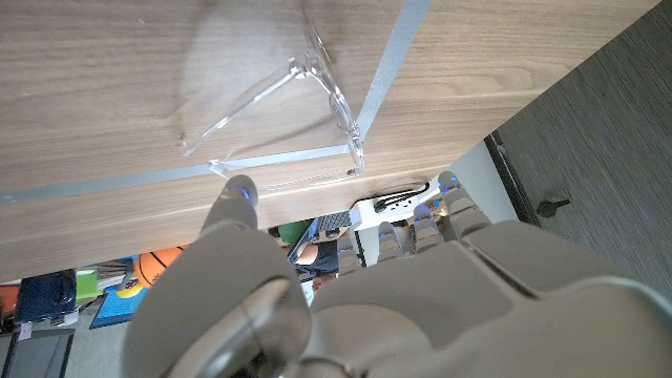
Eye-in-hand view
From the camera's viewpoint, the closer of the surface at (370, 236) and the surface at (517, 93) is the surface at (517, 93).
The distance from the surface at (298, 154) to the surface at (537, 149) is 1600 mm.
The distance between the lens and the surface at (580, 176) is 1154 mm.
